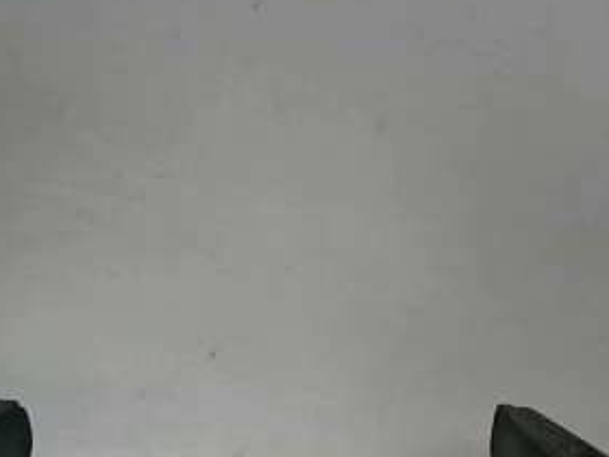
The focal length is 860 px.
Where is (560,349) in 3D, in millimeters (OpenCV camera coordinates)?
(119, 56, 395)

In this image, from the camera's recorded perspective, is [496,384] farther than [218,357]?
Yes

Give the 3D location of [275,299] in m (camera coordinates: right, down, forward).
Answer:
(-0.012, 0.029, 0.346)

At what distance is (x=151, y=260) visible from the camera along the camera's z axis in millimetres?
329

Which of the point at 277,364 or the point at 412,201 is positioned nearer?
the point at 277,364

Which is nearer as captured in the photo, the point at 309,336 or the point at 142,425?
the point at 142,425

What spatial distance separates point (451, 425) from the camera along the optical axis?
14.74 inches

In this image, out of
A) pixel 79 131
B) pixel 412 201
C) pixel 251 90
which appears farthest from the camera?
pixel 412 201

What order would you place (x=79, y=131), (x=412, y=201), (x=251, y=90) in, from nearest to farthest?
(x=79, y=131)
(x=251, y=90)
(x=412, y=201)

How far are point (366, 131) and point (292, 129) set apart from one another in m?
0.03

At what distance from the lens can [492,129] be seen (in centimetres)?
38.4

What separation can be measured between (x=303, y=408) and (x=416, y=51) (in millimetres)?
157

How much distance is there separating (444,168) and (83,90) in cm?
15.4

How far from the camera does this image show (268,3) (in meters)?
0.35

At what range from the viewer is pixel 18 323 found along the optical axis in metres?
0.31

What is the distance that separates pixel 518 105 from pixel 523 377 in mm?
122

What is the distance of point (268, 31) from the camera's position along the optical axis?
348 mm

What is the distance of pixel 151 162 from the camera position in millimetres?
330

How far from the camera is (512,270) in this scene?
1.267 feet

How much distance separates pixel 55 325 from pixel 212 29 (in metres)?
0.13

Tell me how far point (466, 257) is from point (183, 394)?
0.452 ft

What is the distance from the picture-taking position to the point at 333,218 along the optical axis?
356mm

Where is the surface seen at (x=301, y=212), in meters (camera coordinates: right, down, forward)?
(-0.001, -0.006, 0.351)
